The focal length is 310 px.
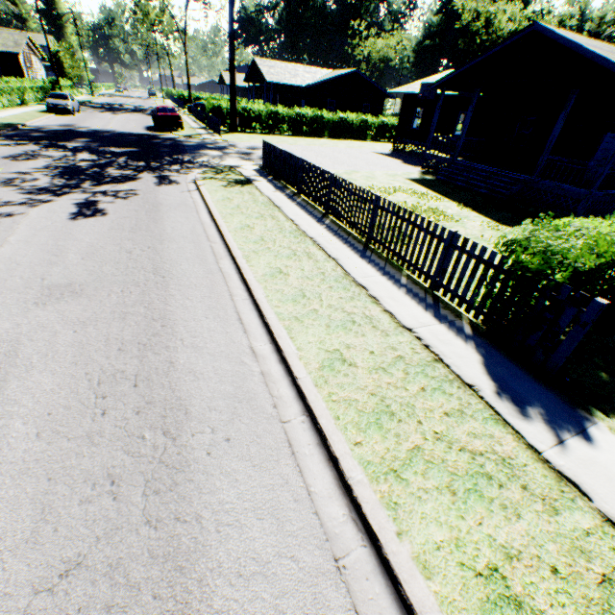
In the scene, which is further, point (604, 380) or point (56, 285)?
point (56, 285)

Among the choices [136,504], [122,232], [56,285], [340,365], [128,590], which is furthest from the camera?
[122,232]

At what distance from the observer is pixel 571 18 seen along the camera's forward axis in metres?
73.6

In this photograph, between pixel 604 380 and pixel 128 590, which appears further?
pixel 604 380

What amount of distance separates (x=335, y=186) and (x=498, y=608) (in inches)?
361

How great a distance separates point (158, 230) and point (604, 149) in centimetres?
2154

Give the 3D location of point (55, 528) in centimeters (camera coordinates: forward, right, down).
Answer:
(246, -202, 176)

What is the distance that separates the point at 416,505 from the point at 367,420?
3.02ft

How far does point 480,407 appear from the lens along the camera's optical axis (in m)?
3.78

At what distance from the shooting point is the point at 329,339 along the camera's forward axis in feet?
15.1

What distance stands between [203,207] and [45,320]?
6150 mm

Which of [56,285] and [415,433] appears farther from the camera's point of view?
[56,285]

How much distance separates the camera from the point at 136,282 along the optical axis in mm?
5586

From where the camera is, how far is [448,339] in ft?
16.0

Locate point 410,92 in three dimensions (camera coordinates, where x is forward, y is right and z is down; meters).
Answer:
(25.11, 8.44, -17.54)

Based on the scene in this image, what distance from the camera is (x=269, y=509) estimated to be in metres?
2.72

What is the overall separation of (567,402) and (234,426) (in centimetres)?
423

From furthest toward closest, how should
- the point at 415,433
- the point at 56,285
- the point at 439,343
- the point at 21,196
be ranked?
1. the point at 21,196
2. the point at 56,285
3. the point at 439,343
4. the point at 415,433

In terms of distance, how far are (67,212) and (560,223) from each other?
10846 millimetres

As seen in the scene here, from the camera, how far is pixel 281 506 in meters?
2.75

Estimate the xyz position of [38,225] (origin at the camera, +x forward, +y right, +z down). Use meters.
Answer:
(7.25, -6.33, -1.94)

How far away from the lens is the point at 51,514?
8.30 ft

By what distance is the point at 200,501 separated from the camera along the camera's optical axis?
2.72 metres
